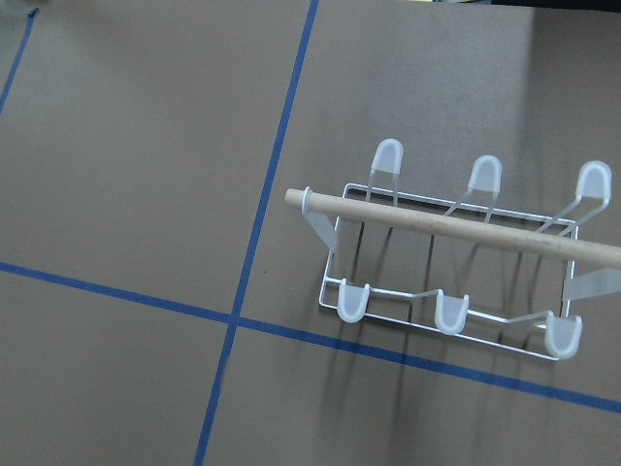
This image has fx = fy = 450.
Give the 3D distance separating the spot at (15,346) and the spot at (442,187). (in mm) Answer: 516 mm.
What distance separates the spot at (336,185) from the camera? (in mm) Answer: 490 mm.
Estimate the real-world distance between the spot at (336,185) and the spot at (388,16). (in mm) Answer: 214 mm.
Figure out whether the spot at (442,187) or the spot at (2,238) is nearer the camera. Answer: The spot at (442,187).
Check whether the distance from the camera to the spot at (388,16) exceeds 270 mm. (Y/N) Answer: Y.
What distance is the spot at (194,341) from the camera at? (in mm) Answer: 482 mm.
